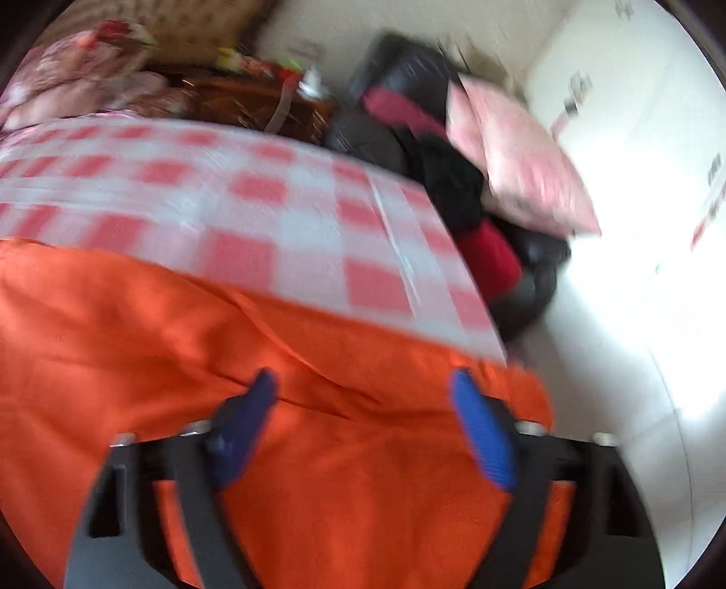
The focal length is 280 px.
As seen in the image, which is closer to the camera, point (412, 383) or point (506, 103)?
point (412, 383)

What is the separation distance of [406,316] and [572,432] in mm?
952

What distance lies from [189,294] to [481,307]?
0.908ft

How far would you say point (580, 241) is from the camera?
31.83 inches

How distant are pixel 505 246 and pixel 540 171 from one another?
284 mm

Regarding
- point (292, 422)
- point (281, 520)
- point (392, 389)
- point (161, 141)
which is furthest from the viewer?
point (161, 141)

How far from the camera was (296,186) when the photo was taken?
0.290 m

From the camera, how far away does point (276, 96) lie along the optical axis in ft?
2.449

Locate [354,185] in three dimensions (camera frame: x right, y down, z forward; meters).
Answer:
(-0.015, -0.157, 0.355)

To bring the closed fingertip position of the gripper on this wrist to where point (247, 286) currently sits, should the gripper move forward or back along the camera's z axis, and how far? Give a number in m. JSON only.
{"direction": "forward", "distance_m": 0.050}

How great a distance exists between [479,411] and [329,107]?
41.51 inches

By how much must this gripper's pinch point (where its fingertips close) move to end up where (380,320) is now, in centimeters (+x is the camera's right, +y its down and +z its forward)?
(1.1, -2.2, 8.5)

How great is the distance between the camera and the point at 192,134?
0.931 feet

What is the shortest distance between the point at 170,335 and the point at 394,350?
11.6 cm

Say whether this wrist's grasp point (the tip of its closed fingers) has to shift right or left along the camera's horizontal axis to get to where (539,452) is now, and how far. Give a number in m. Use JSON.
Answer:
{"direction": "right", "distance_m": 0.048}

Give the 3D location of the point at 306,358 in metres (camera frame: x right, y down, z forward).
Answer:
(-0.027, 0.026, 0.125)

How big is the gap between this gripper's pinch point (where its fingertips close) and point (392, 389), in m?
0.017

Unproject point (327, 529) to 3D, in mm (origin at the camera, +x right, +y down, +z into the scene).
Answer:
(-16, 93, 86)

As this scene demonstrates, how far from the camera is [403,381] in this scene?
0.143m

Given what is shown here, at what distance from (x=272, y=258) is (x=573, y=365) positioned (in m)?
1.023

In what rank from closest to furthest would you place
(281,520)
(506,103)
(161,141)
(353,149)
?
1. (281,520)
2. (161,141)
3. (353,149)
4. (506,103)

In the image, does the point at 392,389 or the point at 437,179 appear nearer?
the point at 392,389

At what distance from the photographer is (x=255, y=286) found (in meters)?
0.183

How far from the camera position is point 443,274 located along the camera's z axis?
300mm

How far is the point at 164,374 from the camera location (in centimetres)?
10.0

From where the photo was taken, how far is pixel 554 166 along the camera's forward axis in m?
0.645

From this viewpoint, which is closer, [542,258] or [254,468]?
[254,468]
